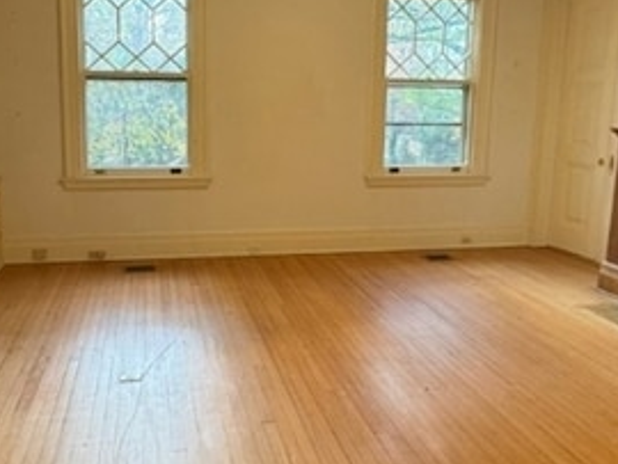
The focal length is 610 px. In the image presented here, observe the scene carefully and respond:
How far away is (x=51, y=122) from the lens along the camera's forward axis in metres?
4.63

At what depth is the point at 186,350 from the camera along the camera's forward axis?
130 inches

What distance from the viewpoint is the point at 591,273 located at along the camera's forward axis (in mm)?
5126

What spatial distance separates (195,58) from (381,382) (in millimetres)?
3038

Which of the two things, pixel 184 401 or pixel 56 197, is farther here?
pixel 56 197

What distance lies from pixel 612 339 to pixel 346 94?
276cm

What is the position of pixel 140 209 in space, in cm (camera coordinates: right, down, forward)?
(-143, -21, 499)

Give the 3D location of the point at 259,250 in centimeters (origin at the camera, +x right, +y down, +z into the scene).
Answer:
(-46, 14, 534)

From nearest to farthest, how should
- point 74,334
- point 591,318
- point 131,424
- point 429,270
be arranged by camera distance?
point 131,424, point 74,334, point 591,318, point 429,270

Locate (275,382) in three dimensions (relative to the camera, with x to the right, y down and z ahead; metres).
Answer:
(-0.18, 0.72, 2.99)

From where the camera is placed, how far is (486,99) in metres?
5.59

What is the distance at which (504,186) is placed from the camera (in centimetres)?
588

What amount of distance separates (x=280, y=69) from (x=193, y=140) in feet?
3.11

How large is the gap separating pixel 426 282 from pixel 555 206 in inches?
73.6

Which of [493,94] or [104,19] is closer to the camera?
[104,19]

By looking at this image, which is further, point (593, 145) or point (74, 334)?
point (593, 145)

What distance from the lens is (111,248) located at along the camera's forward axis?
499 centimetres

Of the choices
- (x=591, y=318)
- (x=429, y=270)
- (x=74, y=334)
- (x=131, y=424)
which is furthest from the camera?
(x=429, y=270)

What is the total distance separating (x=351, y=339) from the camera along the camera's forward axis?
356 cm

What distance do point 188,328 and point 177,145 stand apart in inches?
75.5

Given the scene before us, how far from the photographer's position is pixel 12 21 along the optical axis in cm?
439

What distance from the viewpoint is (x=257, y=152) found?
16.9 feet

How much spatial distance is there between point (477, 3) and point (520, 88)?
87 cm
